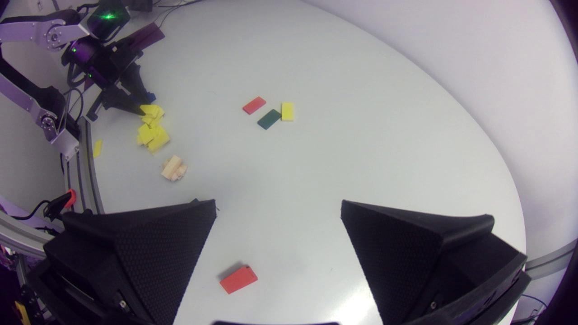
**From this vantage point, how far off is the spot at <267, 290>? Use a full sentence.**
The scene depth at the spot at <267, 290> is 9.1 inches.

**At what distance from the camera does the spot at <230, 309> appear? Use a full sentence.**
The distance from the camera to the spot at <230, 309> comes out to 8.4 inches.

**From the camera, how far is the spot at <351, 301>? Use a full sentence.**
Looking through the camera, the spot at <351, 301> is about 8.7 inches away.

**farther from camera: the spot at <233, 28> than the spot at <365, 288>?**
yes

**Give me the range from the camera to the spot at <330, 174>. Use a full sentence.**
The photo places the spot at <330, 174> at a depth of 12.6 inches.

